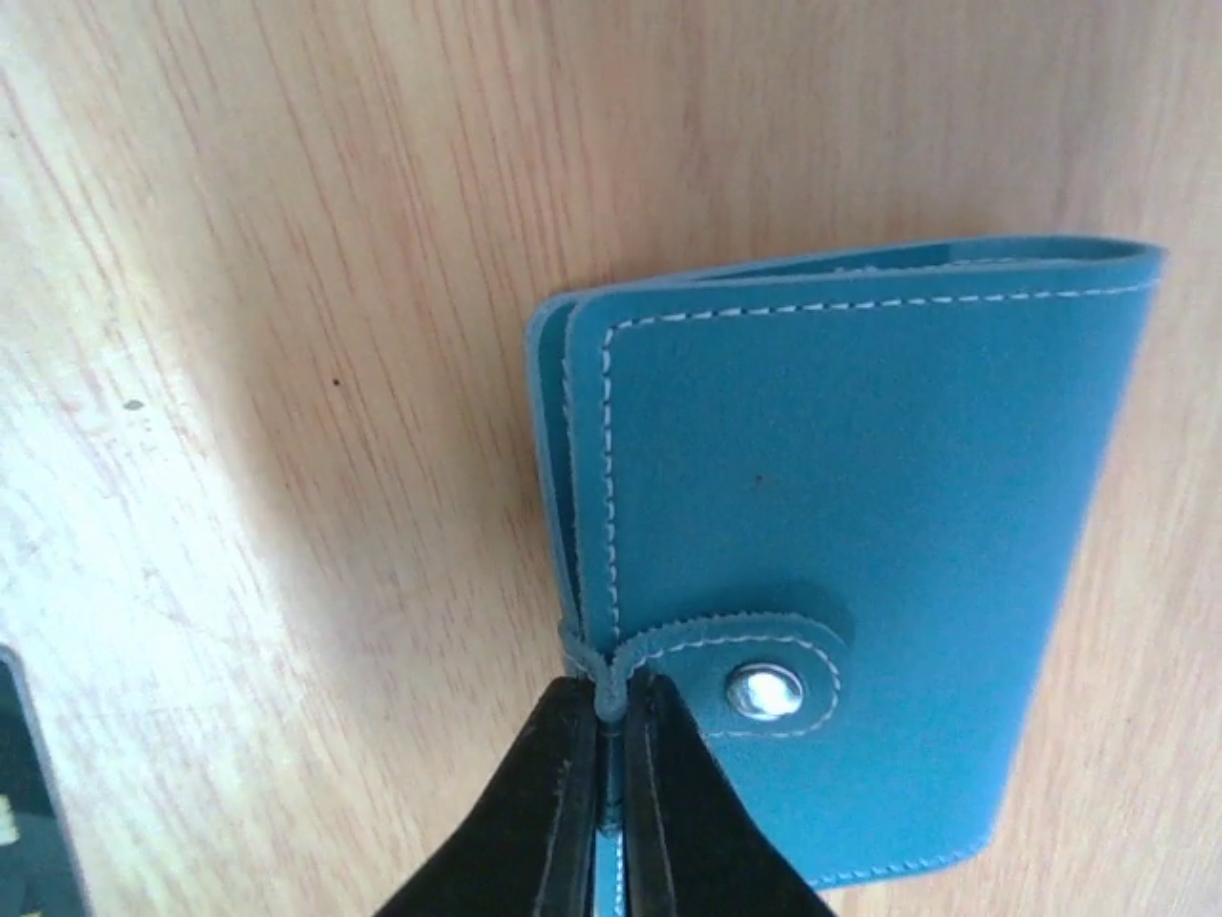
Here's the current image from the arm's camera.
(1) For a 100mm opening, is the card holder near (821, 463) narrow enough? Answer yes or no.
Solution: Yes.
(2) Give me the range from the camera to the card holder near (821, 463).
Solution: Approximately 84mm.
